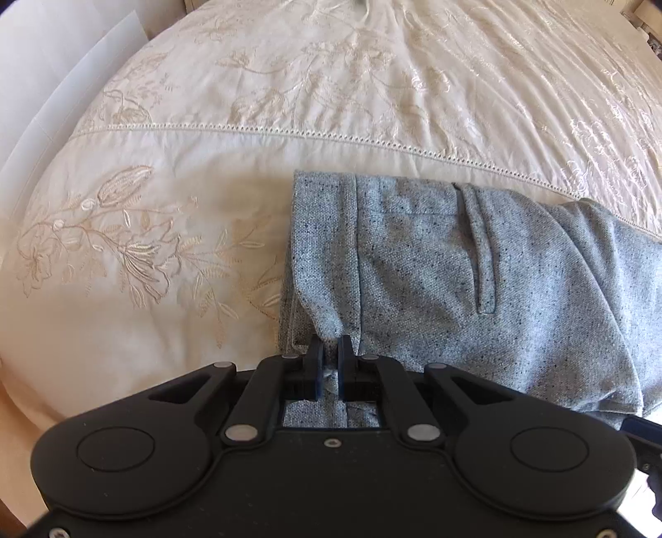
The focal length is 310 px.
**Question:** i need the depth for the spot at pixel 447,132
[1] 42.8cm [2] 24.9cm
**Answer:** [2] 24.9cm

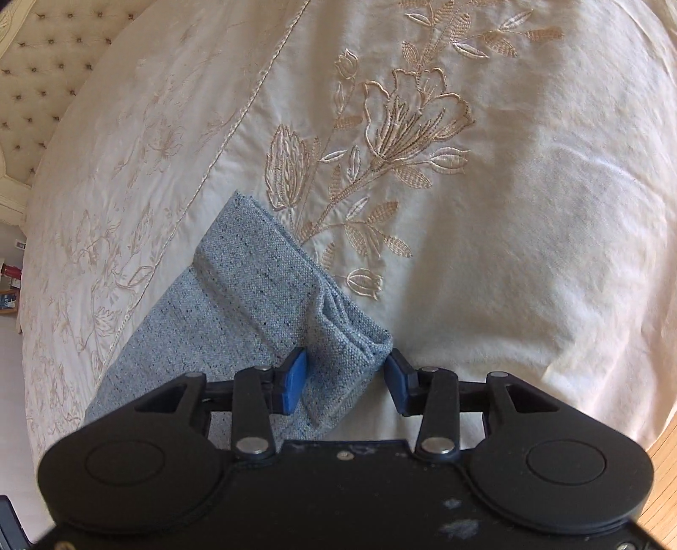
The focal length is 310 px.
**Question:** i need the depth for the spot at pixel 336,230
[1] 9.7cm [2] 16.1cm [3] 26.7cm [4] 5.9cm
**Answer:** [2] 16.1cm

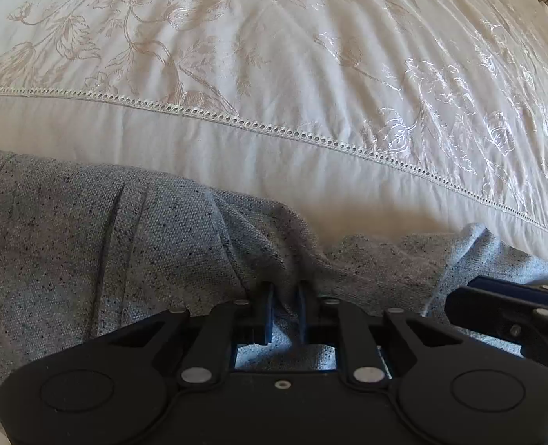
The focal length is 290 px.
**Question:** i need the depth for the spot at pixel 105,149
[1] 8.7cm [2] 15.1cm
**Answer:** [2] 15.1cm

